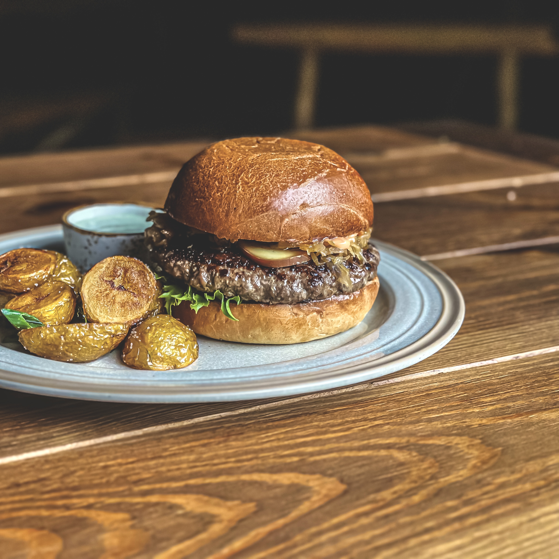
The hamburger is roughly 115 mm across.
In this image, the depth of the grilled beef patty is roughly 510 mm.
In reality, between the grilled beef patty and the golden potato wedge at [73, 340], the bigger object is the grilled beef patty.
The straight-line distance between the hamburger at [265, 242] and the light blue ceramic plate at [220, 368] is 83 mm.
